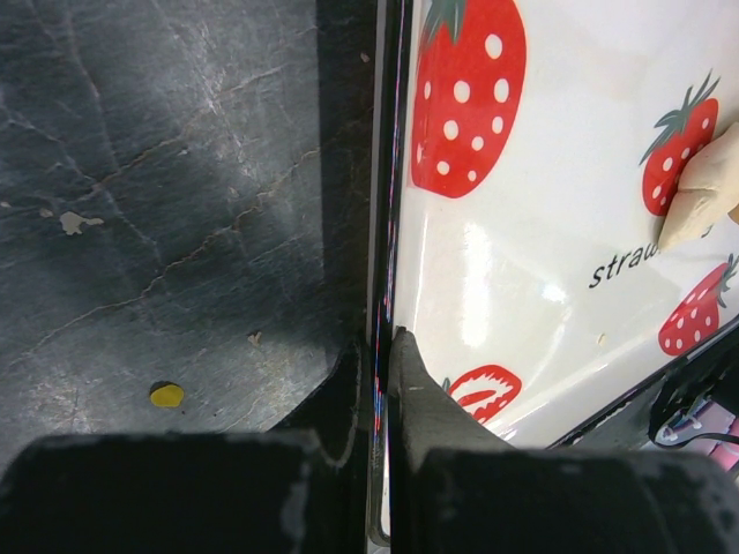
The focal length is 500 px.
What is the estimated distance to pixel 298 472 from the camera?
0.111 feet

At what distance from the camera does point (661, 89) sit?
0.556 ft

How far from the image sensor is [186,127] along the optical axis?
94 millimetres

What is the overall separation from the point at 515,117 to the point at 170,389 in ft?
0.379

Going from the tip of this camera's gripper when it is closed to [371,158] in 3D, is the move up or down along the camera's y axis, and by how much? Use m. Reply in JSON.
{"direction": "up", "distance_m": 0.048}

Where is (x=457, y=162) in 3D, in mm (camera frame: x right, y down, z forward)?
(24, -31, 134)

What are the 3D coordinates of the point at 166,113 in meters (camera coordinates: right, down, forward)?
(-0.036, -0.029, 0.090)

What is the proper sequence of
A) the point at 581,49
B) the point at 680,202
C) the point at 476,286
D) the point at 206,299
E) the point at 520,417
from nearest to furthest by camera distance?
the point at 206,299, the point at 581,49, the point at 476,286, the point at 680,202, the point at 520,417

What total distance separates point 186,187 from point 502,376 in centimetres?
16.2

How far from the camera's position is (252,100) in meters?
0.097

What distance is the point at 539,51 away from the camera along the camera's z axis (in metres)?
0.130

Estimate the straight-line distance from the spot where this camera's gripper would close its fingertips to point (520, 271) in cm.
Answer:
6.4

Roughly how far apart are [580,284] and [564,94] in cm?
9.6

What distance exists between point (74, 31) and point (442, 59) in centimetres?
7.3

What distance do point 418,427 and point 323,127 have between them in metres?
0.066

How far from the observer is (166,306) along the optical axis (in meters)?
0.111

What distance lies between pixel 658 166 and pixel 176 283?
0.187 m

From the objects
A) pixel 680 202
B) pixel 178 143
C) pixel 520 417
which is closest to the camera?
pixel 178 143

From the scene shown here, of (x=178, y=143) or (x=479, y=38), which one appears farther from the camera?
(x=479, y=38)

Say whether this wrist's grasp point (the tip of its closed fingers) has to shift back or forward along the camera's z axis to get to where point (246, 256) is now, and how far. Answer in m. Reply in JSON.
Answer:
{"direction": "back", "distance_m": 0.034}

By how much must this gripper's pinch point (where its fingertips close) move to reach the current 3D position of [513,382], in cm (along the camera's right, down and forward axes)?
(6.2, 2.9, 7.7)

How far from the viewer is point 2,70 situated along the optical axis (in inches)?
2.97

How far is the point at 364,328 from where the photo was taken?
152mm

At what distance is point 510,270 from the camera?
17.7cm

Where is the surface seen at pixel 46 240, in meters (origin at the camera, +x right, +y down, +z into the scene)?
(-0.058, -0.006, 0.091)

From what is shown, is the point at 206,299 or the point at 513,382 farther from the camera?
the point at 513,382

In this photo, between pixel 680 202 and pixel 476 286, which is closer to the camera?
pixel 476 286
